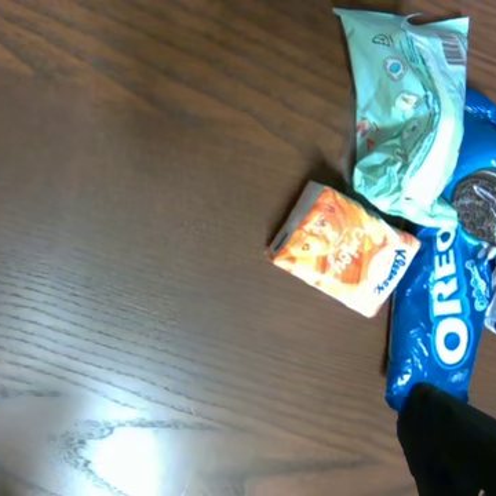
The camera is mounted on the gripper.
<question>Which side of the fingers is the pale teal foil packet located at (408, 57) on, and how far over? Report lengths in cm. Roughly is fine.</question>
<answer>Something like 11 centimeters right.</answer>
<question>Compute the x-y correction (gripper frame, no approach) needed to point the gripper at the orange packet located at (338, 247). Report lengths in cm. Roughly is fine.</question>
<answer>The in-plane displacement from the gripper axis to the orange packet located at (338, 247) amounts to 9 centimeters right and 4 centimeters down.</answer>
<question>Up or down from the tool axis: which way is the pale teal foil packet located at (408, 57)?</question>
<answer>Move up.</answer>
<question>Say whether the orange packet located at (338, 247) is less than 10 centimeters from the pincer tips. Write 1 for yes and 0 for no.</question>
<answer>0</answer>
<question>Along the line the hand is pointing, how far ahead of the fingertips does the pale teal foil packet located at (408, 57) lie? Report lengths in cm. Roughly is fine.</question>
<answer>Close to 17 centimeters.</answer>
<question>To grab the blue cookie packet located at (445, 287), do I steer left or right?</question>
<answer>Going by the photo, right.</answer>
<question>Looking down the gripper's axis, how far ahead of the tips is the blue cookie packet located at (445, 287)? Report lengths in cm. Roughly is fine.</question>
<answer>I'd say 16 centimeters.</answer>
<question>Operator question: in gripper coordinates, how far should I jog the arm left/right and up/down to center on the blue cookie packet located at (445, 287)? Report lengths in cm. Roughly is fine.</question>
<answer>Move the gripper 16 centimeters right and 6 centimeters down.</answer>
